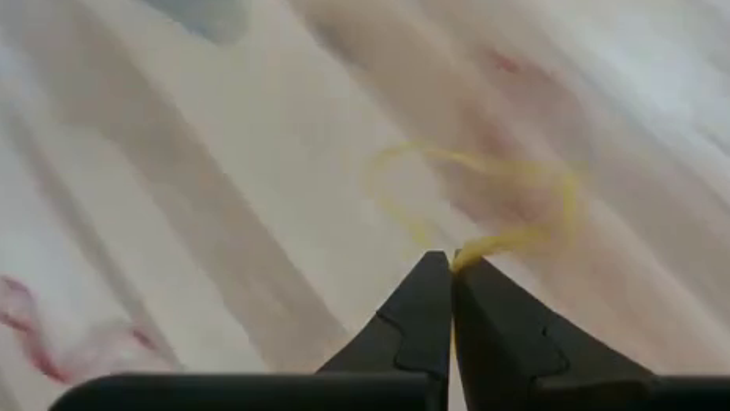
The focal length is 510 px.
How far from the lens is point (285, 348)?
27.1 centimetres

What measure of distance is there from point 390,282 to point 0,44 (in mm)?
313

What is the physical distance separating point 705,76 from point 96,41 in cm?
33.4

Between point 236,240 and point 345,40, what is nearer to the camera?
point 345,40

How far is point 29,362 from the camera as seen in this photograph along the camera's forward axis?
0.338m

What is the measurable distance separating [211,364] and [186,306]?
0.035m

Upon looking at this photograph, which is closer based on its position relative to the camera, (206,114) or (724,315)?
(724,315)

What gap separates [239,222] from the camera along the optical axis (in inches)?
11.09

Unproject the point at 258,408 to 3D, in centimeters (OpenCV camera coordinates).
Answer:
(-0.7, 1.4, 3.7)

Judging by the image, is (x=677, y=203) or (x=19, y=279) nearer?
(x=677, y=203)

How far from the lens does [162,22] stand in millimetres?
303

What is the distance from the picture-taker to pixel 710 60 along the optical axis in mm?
197

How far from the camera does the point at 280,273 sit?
0.892 feet

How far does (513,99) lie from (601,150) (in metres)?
0.045

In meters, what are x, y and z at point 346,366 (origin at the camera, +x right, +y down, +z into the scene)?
(-0.002, 0.019, 0.062)

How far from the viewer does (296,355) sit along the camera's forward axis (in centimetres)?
26.8

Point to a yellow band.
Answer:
(502, 196)

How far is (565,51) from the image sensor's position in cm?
21.9
